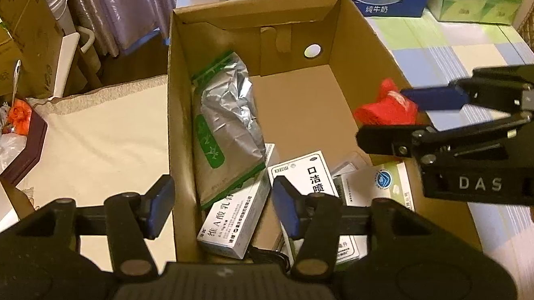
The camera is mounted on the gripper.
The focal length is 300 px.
**Question:** Suppose a person claims the silver-green pouch @ 231,126 is farther from the lens than the red packet @ 384,109. Is that person wrong or right? Return JSON.
**Answer:** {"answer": "right"}

**Question:** Which would a vertical shutter slit moving right-to-left across the frame expose first, the silver-green pouch @ 231,126 or the red packet @ 384,109? Return JSON.
**Answer:** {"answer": "the red packet"}

**Question:** If the silver-green pouch @ 231,126 and the red packet @ 384,109 were accidentally swapped, on which side of the red packet @ 384,109 would the silver-green pouch @ 231,126 then be, left or right? Return JSON.
**Answer:** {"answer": "right"}

